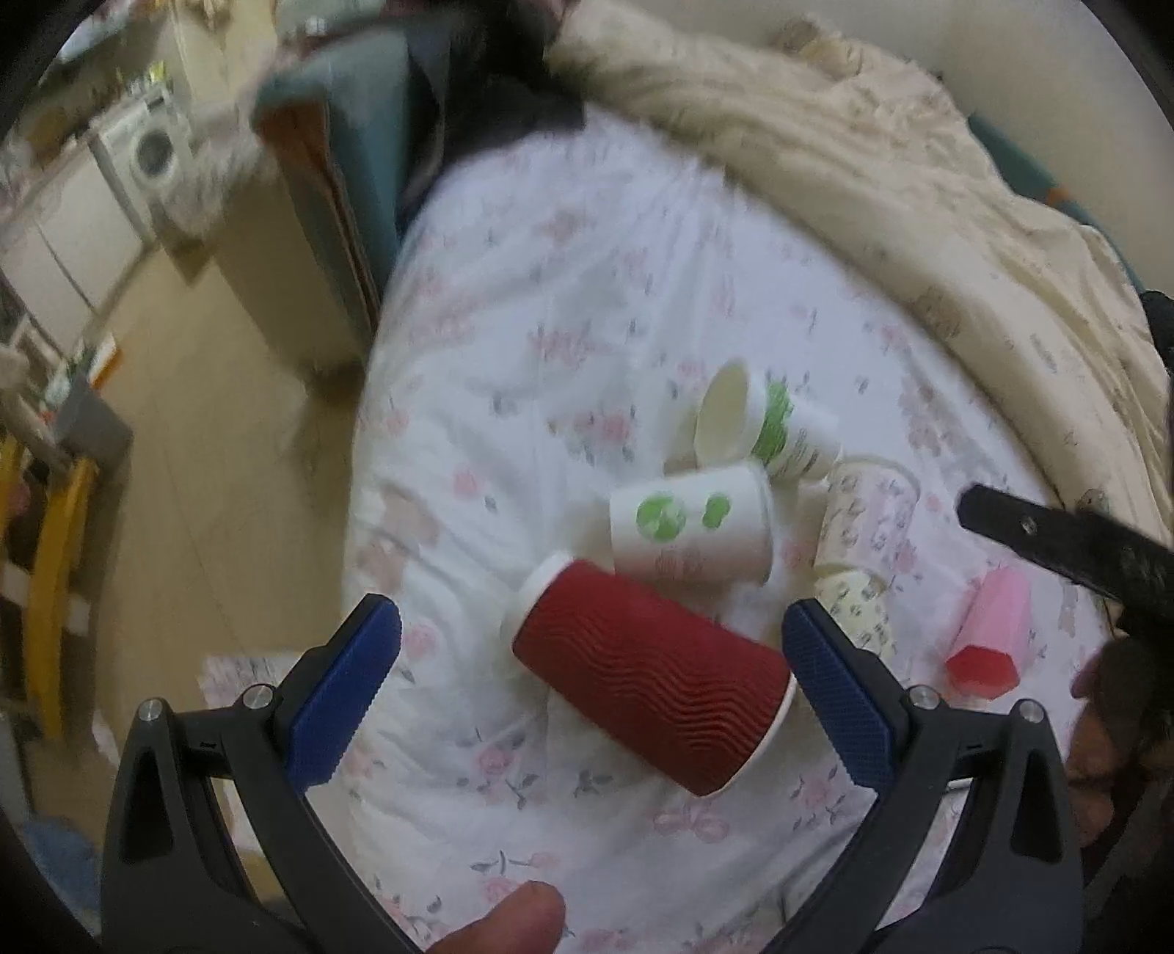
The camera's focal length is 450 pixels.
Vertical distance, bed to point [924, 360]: 1.9 centimeters
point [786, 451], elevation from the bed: 4.0 centimeters
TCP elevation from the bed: 11.8 centimeters
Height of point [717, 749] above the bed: 7.1 centimeters
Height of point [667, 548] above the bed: 4.3 centimeters
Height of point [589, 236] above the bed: 0.0 centimeters
